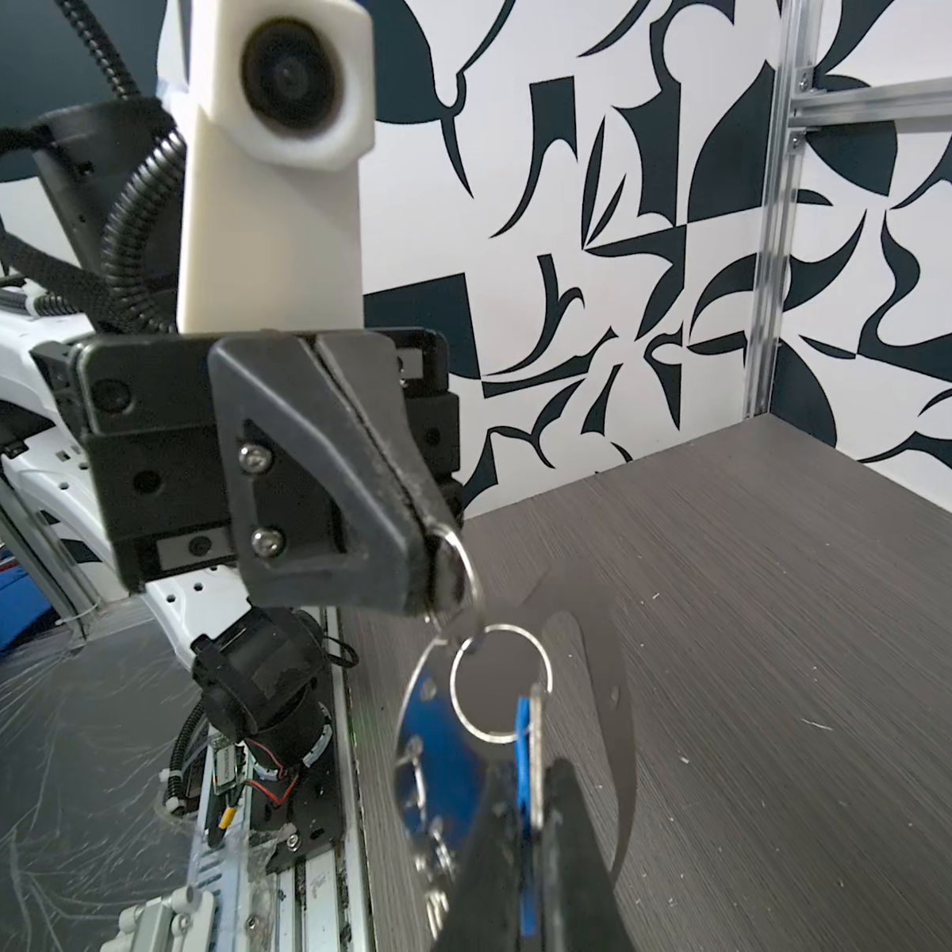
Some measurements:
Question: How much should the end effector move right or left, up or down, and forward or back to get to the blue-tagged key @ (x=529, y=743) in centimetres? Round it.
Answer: 0 cm to the right / 1 cm up / 0 cm forward

